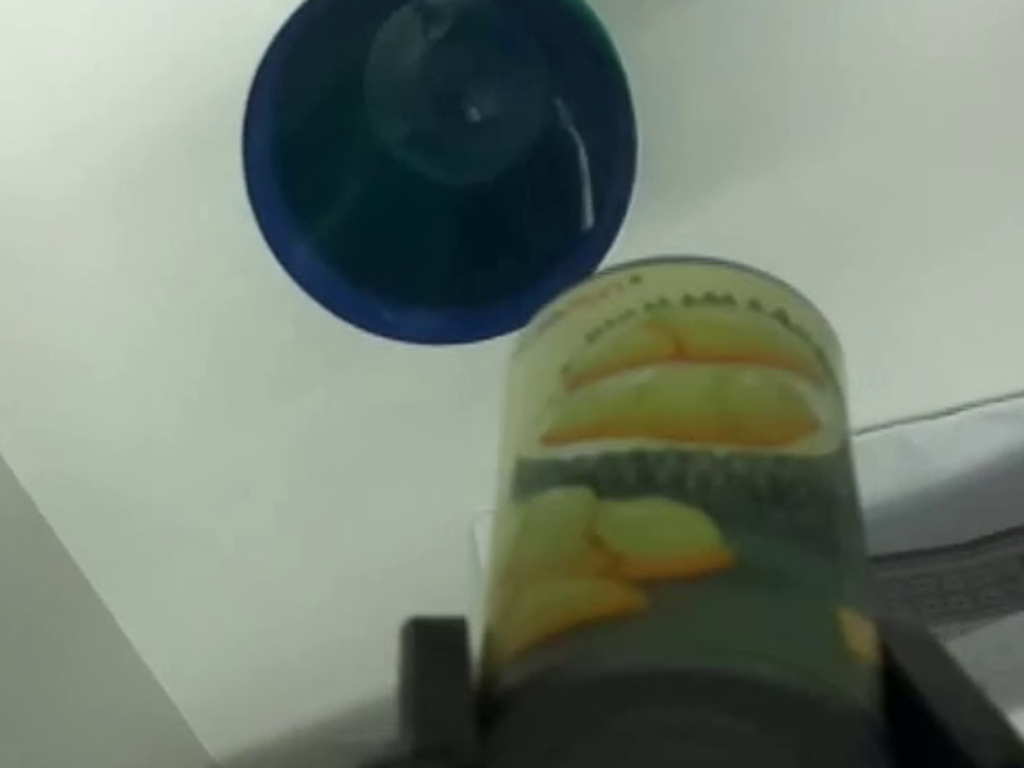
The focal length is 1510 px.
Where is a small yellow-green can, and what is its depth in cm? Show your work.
Pixel: (682, 638)
Edges: (485, 588), (866, 563)
Apparent size = sqrt((866 - 485)^2 + (588 - 563)^2) = 382 px
True size ≈ 4.0 cm
Distance = focal length * true size / apparent size = 1510 * 4.0 / 382 = 15.8 cm
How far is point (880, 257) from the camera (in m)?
0.384
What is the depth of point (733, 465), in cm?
15.8
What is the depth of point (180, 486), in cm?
44.7
